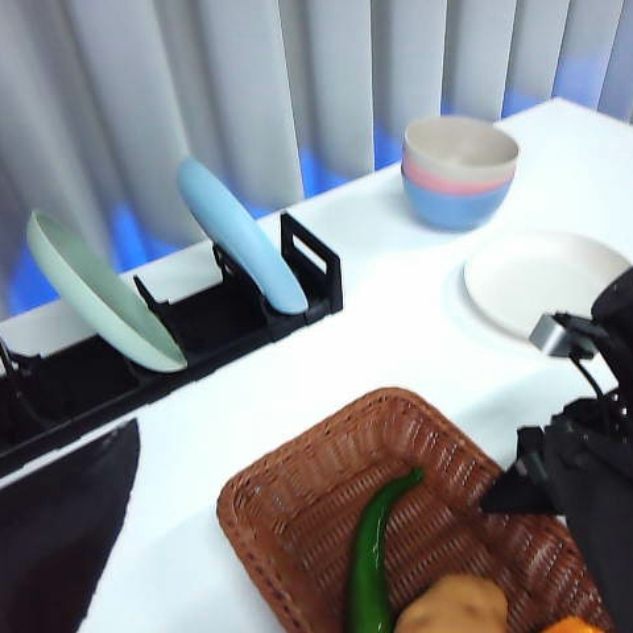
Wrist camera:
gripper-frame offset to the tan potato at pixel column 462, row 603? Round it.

Using the gripper's own axes, the move from the fingertips to the tan potato at pixel column 462, row 603 is 7 cm right, 23 cm down and 18 cm forward.

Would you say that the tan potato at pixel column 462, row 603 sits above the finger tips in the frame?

No.

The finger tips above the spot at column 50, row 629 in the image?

Yes.

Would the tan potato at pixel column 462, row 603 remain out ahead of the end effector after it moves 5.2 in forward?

yes

